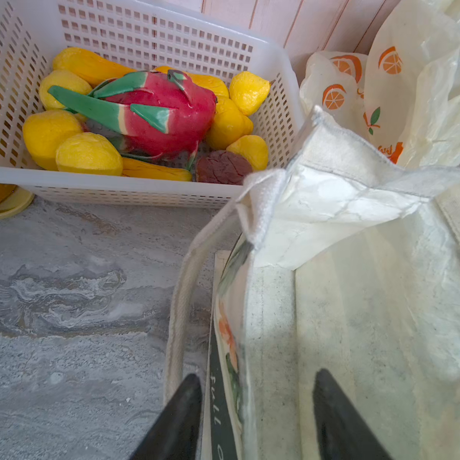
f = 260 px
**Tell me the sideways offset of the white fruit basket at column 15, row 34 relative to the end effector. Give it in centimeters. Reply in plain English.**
That's 25.8 centimeters to the left.

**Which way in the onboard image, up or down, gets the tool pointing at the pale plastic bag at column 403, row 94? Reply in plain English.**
I'd say up.

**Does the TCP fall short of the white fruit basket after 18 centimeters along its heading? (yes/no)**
Yes

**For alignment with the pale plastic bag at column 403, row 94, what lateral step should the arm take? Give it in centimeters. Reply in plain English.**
Close to 17.6 centimeters to the right.

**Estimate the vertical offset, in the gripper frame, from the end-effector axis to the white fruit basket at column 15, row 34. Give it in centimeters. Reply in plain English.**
It's 14.8 centimeters up.

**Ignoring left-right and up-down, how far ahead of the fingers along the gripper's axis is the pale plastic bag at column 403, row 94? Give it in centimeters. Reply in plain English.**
27.4 centimeters in the pointing direction.

